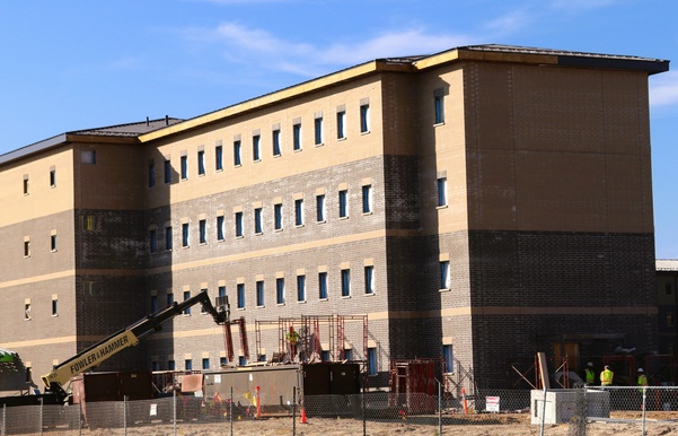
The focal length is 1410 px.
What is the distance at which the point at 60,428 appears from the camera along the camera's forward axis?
51368mm

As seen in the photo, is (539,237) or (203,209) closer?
(539,237)

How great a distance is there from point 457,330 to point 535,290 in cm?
382

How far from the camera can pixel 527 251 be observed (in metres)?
61.1

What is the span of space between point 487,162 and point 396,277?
6571 mm

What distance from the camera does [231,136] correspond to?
73.0 metres

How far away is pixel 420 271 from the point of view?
63292 millimetres

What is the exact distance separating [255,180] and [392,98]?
35.3 ft

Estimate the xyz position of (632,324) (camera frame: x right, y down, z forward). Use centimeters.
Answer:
(1295, 471, 6238)

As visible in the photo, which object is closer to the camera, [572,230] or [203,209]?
[572,230]

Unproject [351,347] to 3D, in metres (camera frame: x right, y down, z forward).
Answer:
(0.57, 5.90, 64.20)

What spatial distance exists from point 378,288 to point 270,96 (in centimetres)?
1198

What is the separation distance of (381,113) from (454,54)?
14.9 feet

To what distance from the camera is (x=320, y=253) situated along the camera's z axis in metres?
66.9

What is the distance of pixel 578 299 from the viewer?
61736mm

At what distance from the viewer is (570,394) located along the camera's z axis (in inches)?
1610

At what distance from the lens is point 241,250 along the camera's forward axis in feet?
237

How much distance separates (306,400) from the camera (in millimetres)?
49082

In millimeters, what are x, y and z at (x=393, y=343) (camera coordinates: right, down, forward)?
(2389, 5547, 62056)

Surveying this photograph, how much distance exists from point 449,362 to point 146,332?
14947mm
